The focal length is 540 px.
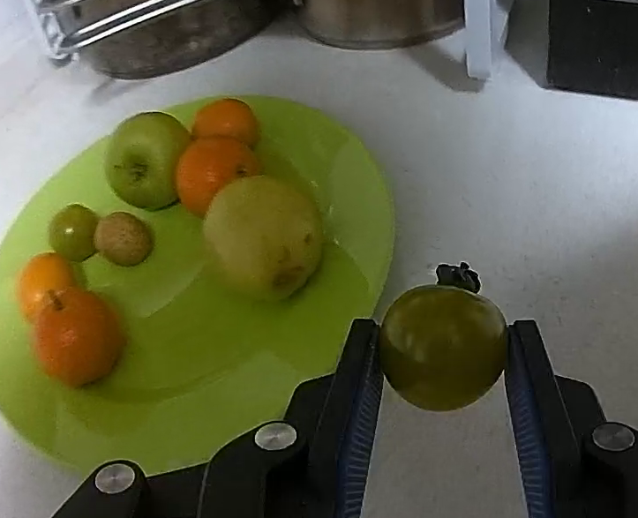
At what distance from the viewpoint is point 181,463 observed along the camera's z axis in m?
0.175

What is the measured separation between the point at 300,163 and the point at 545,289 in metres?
0.134

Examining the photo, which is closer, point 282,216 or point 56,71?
point 282,216

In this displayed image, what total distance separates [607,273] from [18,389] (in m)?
0.261

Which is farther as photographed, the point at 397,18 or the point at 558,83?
the point at 397,18

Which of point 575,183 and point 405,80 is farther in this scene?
point 405,80

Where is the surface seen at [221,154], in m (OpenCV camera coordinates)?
(-0.046, -0.046, 0.243)

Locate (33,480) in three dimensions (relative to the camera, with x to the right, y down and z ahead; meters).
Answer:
(-0.129, 0.097, 0.200)

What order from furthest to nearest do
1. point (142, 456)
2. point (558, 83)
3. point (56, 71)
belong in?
1. point (56, 71)
2. point (558, 83)
3. point (142, 456)

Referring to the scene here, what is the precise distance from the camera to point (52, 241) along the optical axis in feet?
0.847

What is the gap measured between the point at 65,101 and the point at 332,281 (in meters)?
0.320

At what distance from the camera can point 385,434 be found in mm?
186

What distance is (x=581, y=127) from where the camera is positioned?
0.263 meters

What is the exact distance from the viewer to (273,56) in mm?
377

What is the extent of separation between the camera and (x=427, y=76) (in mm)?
321

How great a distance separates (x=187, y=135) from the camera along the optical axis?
0.264 m

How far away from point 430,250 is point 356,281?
43mm

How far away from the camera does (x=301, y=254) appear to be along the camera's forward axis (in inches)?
8.04

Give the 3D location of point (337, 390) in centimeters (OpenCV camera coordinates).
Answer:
(0.3, 2.3, 9.5)

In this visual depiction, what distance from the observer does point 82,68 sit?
441 millimetres

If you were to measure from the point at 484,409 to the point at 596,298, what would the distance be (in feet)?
0.220

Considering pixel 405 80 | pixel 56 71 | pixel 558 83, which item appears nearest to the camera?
pixel 558 83

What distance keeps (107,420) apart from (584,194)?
23.4 centimetres
